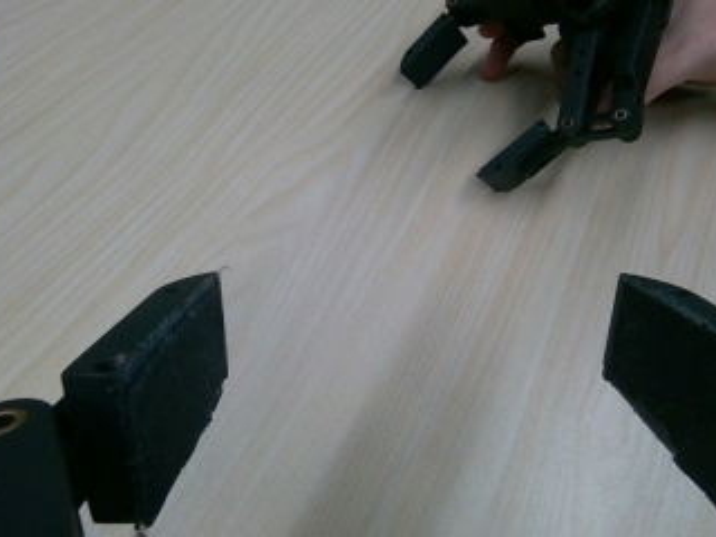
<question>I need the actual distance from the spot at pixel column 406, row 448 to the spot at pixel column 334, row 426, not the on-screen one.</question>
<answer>2.9 cm.</answer>
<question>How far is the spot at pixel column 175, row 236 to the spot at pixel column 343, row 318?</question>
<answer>9.2 cm.</answer>
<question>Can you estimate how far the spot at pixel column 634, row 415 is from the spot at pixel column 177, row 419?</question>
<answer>18.6 cm.</answer>
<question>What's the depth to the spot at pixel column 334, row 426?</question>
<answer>18.9 cm.</answer>
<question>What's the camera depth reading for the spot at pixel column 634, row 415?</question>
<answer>19.3 cm.</answer>
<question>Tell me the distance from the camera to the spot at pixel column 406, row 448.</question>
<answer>18.5 cm.</answer>
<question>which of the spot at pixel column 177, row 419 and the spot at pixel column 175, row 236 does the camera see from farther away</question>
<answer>The spot at pixel column 175, row 236.</answer>
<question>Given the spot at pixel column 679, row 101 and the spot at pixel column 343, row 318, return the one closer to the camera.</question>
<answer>The spot at pixel column 343, row 318.</answer>
